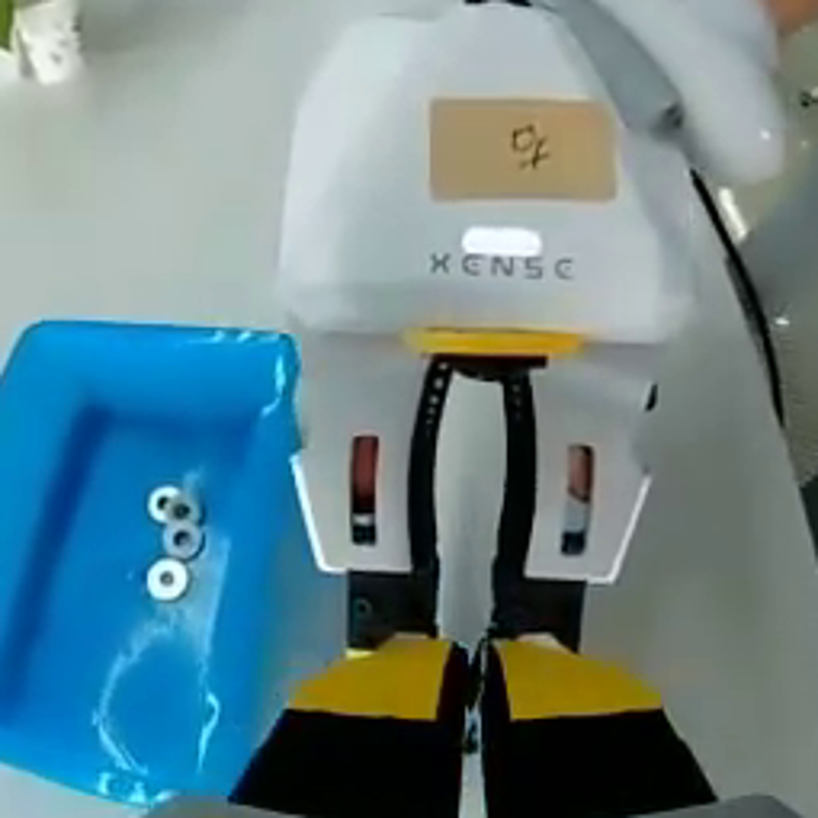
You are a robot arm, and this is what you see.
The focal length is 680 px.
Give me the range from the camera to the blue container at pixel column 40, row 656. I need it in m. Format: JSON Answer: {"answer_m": 0.194}
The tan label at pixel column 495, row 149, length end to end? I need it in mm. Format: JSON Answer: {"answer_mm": 26}
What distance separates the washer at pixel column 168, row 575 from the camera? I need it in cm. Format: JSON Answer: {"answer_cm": 22.3}
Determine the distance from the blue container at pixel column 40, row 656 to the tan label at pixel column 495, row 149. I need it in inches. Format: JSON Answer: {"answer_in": 9.4}
